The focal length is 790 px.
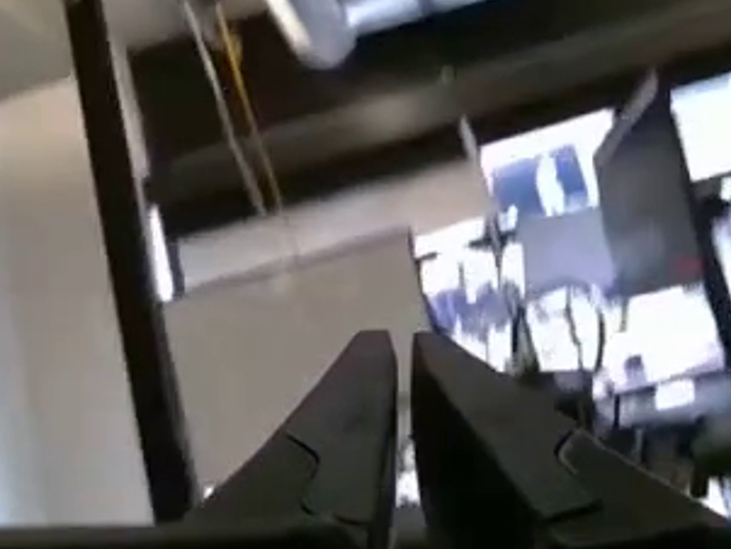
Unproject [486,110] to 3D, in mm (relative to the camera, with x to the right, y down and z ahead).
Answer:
(595, -809, 3894)

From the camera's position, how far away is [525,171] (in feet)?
12.940

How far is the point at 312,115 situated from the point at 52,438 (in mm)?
1886

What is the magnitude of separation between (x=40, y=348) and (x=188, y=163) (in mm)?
1147

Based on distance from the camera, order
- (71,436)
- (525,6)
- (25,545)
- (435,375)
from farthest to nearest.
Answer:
1. (525,6)
2. (71,436)
3. (435,375)
4. (25,545)

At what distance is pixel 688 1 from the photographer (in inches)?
145.25

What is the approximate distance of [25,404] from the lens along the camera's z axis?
3.280m

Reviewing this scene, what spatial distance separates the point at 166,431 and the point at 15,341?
2.857 m

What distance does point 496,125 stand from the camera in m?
3.976

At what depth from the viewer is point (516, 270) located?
381.0 cm

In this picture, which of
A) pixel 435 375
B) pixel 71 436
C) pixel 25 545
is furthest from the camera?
pixel 71 436

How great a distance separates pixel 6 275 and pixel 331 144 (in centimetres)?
160.8

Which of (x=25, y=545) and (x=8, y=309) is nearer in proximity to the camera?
(x=25, y=545)

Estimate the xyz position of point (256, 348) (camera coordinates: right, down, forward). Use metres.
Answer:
(-0.501, 0.335, 3.614)

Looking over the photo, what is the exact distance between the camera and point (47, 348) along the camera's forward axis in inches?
130.43

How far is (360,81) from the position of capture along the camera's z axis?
12.608ft

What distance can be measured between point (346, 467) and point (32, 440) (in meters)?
3.552

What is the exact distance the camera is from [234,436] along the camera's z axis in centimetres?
354.4

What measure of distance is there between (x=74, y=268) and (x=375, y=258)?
1.349m

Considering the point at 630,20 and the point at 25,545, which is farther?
the point at 630,20

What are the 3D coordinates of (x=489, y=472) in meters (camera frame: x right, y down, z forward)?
(0.011, 0.018, 0.073)

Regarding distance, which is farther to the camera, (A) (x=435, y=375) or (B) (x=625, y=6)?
(B) (x=625, y=6)

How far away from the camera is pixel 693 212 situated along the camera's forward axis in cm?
126.5
